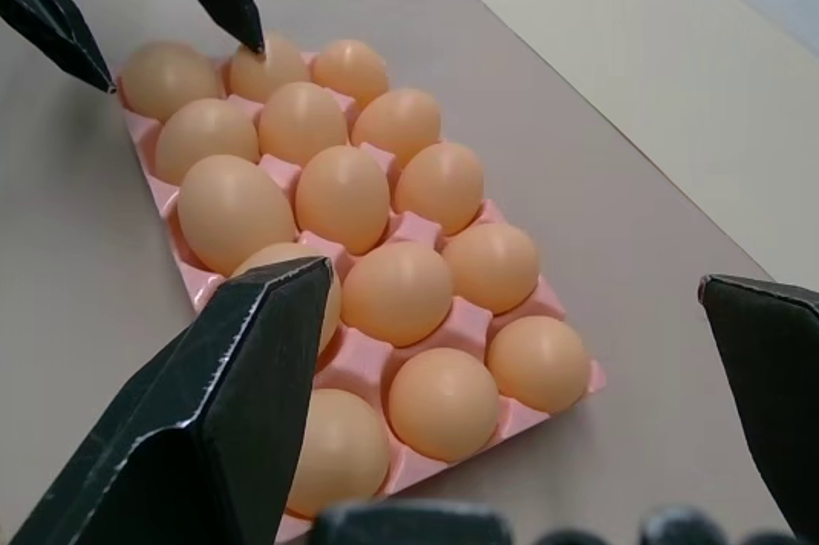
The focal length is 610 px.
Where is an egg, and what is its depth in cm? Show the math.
Location: (233, 210)
Edges: (182, 235), (275, 185)
Size in pixels = √((275 - 182)² + (235 - 185)²) = 106 px
Physical size ≈ 3.8 cm
Depth = focal length × physical size / size in pixels = 610 × 3.8 / 106 = 21.9 cm
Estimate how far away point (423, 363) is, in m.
0.214
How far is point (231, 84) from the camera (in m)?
0.293
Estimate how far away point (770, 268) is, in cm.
36.2
